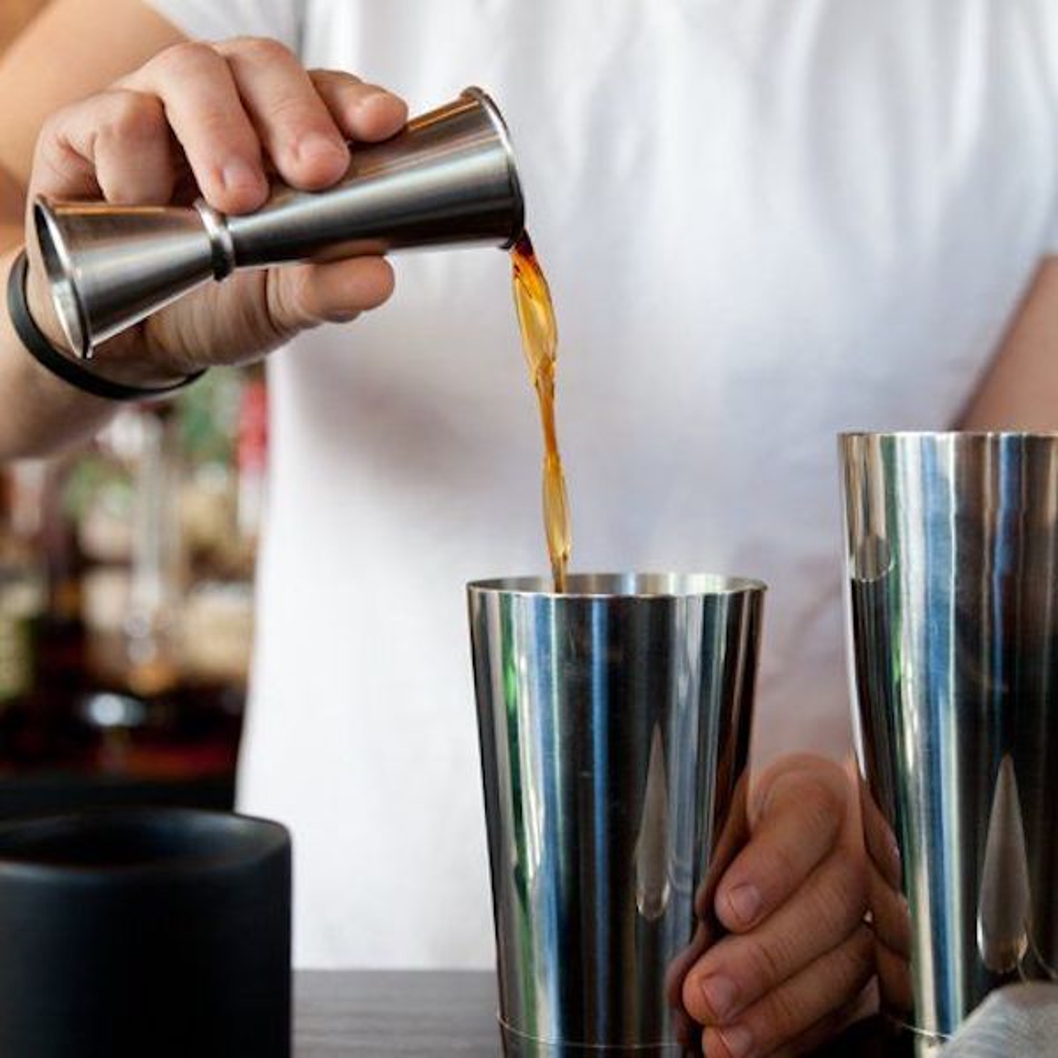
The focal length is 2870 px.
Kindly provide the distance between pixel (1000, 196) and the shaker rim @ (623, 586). 16.1 inches
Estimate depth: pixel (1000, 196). 47.3 inches
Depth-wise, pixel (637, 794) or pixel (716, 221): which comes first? pixel (637, 794)
